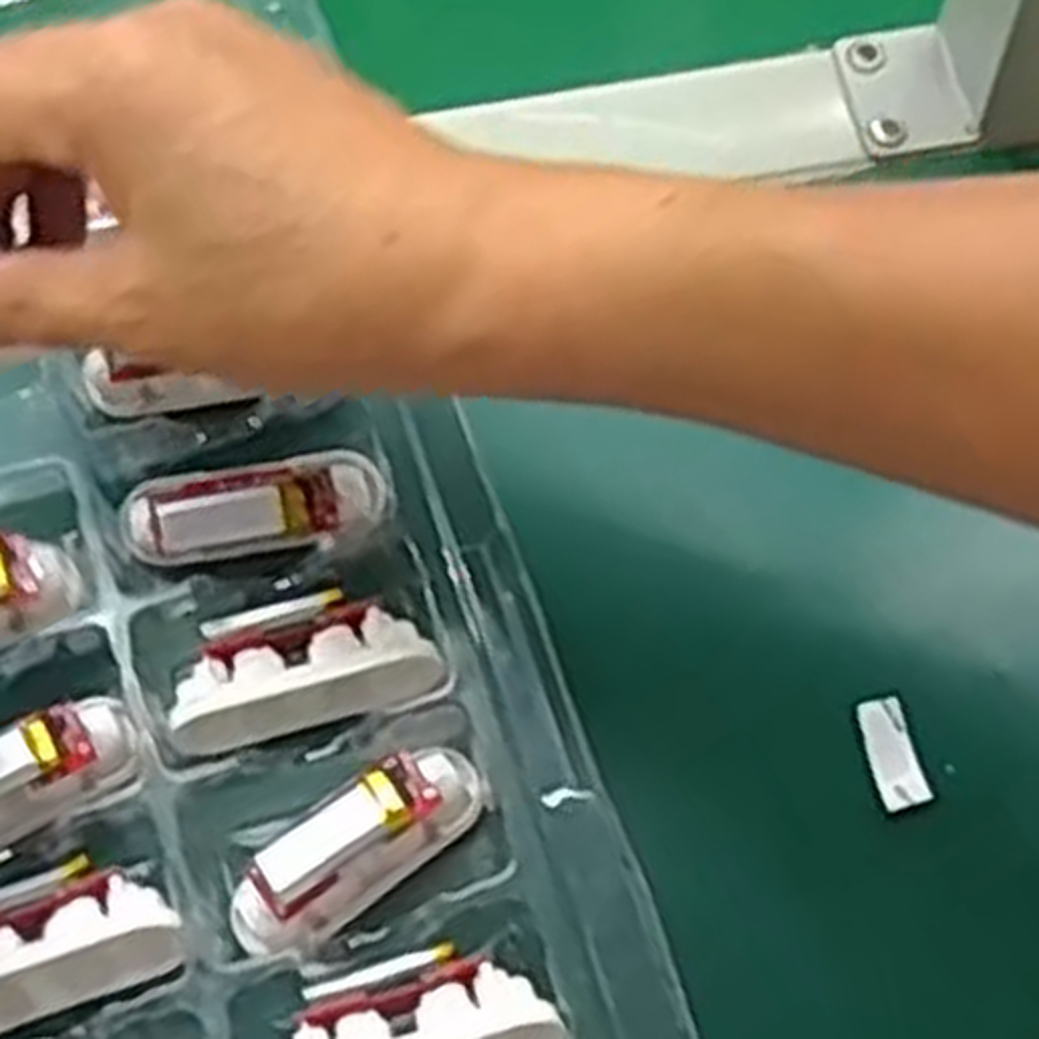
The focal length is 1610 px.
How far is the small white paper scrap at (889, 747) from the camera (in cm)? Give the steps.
Edge pixels: (871, 699), (911, 810)
Real span: about 2.7 cm
Span in the image = sqrt((911 - 871)^2 + (810 - 699)^2) = 118 px
Distance from the camera = focal length * real span / span in the image = 1610 * 2.7 / 118 = 36.8 cm
